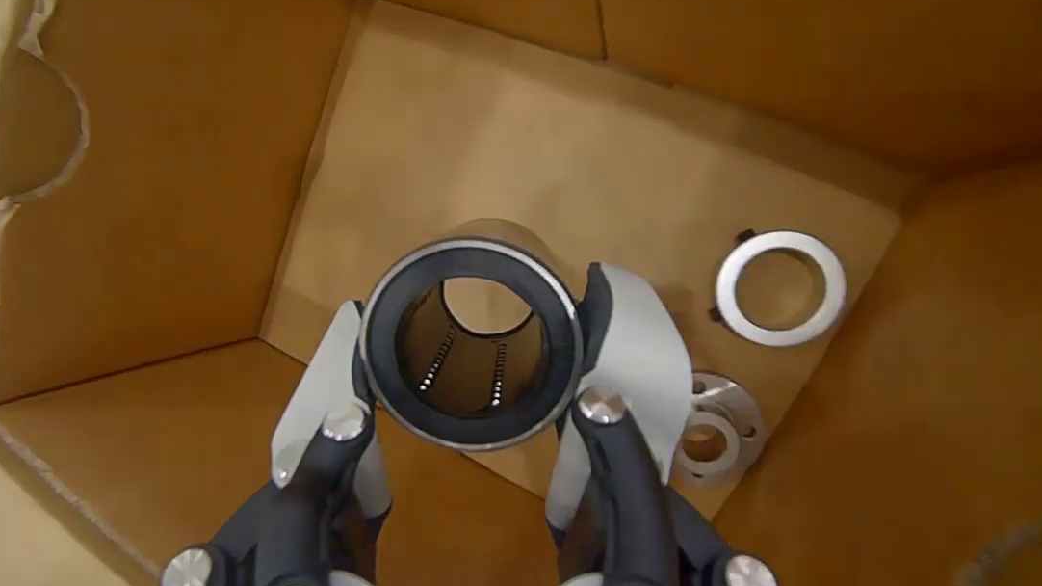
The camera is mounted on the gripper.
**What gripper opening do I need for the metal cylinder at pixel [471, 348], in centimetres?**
Approximately 5.0 centimetres.

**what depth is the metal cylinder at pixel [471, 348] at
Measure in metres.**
Looks like 0.143 metres.

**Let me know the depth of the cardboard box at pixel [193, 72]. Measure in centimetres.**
The depth is 18.5 centimetres.

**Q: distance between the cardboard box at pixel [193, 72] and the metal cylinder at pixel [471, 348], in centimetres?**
Estimated: 16.7 centimetres.

